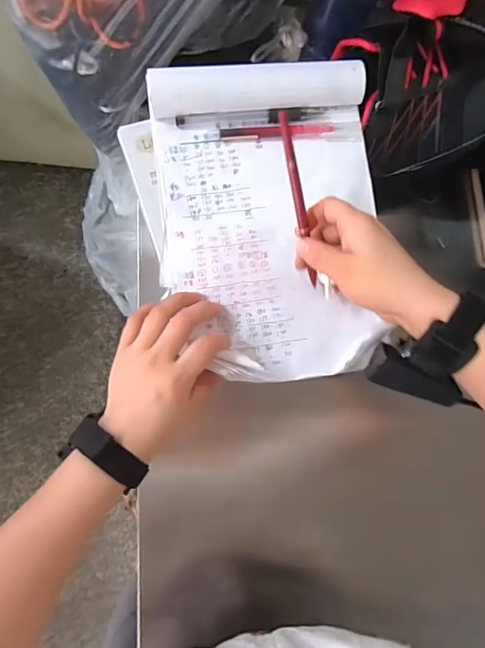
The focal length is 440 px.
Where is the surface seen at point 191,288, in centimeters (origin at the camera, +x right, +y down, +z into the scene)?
(-4.6, -3.2, 39.1)

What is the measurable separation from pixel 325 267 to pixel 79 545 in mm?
283

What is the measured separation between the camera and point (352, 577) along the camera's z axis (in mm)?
623

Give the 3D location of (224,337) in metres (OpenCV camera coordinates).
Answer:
(-0.015, 0.011, 0.363)

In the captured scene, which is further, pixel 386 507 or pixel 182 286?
pixel 386 507

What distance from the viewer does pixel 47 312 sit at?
119.5 centimetres

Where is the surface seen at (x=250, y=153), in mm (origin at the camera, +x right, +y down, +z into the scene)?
(7, -155, 400)

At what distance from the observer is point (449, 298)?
30.3 centimetres

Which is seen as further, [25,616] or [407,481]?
[407,481]

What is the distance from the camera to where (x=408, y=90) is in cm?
40.8

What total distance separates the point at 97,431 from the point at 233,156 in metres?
0.264

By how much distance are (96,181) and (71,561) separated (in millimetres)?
616

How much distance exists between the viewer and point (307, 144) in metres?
0.404

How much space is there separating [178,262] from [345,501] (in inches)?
19.09

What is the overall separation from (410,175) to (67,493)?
1.608 feet

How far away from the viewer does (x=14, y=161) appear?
45.78 inches

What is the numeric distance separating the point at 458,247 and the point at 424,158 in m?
0.162

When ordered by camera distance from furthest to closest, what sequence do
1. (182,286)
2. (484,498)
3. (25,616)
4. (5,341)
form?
(5,341) → (484,498) → (182,286) → (25,616)

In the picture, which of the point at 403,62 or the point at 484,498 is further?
the point at 484,498

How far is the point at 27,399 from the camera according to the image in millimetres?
1200

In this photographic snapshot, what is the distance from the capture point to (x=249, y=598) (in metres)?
0.513

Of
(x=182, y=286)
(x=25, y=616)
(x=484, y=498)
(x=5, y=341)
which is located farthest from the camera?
(x=5, y=341)

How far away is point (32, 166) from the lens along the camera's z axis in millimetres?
1206
